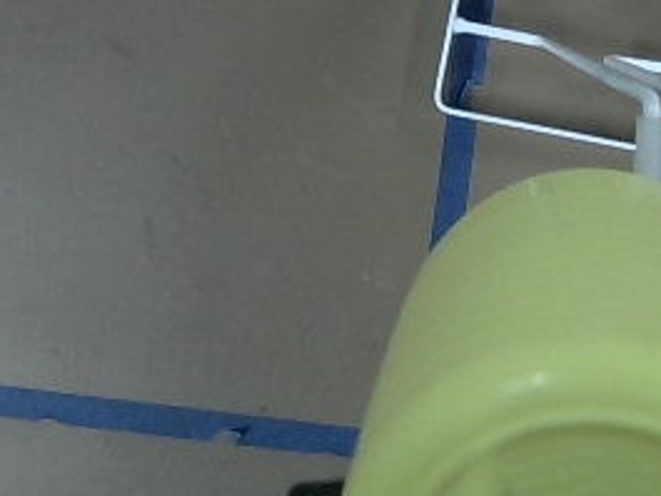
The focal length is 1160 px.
how far away is point 422,81 from the camera in this shot
I need it in mm.
=> Approx. 359 mm
Need the closer of point 263,385 and point 540,257 to the camera.
=> Point 540,257
Where along the depth axis is point 525,16, counting from the camera, in mm?
=> Approx. 352 mm
I need the actual distance from point 657,11 to point 525,16, not the on-screen one. I need it in mm.
=> Approx. 42 mm
How far is it from point 390,78 over to point 350,272, in mm?
=> Approx. 63 mm
How far into the scene is point 657,11, counting from the camera, in mm?
=> Approx. 348 mm
